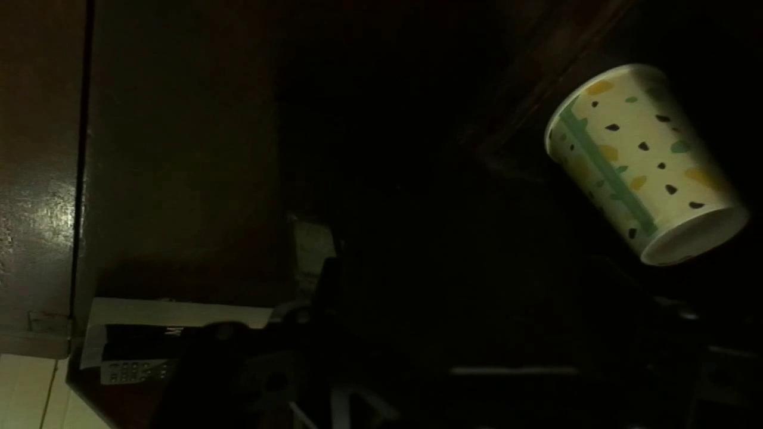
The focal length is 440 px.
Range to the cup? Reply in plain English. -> The camera depth at the cup is 265 mm.
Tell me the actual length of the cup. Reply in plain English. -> The actual length of the cup is close to 132 mm.
